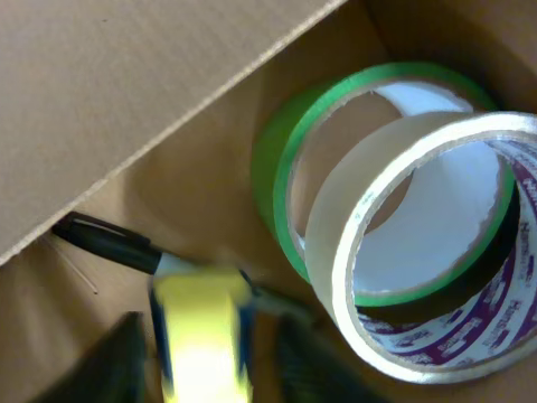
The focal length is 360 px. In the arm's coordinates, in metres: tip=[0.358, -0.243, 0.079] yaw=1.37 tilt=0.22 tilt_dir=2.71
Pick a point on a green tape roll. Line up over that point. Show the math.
Green tape roll: pixel (299, 115)
Where the gripper would land: (207, 229)
Offset right in the image ≈ 0.031 m
Offset up in the image ≈ 0.055 m
Image right, in the arm's axes = (cos(yaw), sin(yaw)) = (cos(1.37), sin(1.37)) = (0.199, 0.980)
Image up, in the arm's axes = (-sin(yaw), cos(yaw)) = (-0.980, 0.199)
Move = offset right · image right + offset up · image up = 0.031 · (0.199, 0.980) + 0.055 · (-0.980, 0.199) = (-0.048, 0.041) m
Goal = tip + move = (0.358, -0.243) + (-0.048, 0.041) = (0.310, -0.202) m
Length of the move = √((-0.048)² + 0.041²) = 0.063 m
Already lined up (within 0.02 m)? 0.063 ≥ 0.02, so no
